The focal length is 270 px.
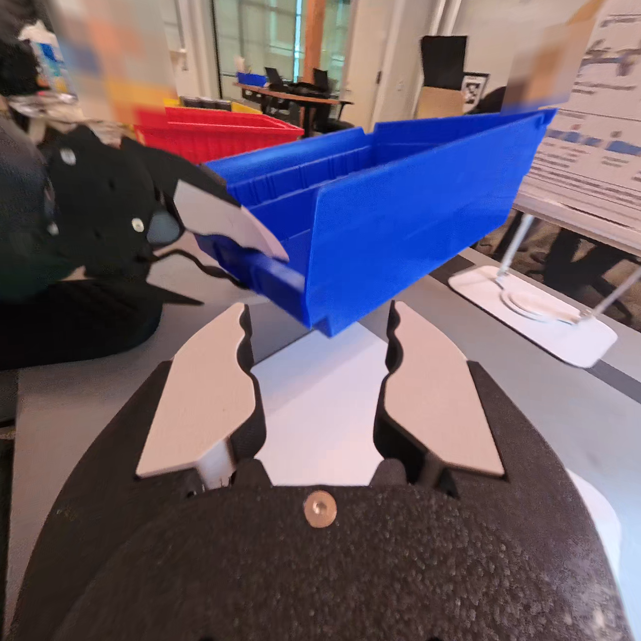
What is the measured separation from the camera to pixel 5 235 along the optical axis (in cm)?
8.9

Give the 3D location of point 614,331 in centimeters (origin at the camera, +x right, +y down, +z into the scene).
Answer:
(47.4, 1.7, 43.4)

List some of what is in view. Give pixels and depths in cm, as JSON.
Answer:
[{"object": "whiteboard", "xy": [312, 399], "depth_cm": 27.3}]

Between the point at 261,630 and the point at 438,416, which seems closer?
the point at 261,630

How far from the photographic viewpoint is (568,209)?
1.088ft

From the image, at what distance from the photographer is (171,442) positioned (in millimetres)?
65

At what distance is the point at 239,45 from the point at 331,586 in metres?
6.63

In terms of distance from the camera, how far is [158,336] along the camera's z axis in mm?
311

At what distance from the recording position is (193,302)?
20.3 centimetres

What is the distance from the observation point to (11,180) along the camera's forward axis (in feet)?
0.28

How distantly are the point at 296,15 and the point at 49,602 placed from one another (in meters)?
6.92

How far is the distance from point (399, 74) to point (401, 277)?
569.5cm

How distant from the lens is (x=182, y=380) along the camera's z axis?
0.08 metres

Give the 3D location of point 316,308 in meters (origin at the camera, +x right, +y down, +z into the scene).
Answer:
(-0.002, -0.007, 0.160)

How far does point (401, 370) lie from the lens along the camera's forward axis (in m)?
0.09

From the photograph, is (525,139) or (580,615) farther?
(525,139)

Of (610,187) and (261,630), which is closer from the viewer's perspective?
(261,630)

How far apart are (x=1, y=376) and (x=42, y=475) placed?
133mm
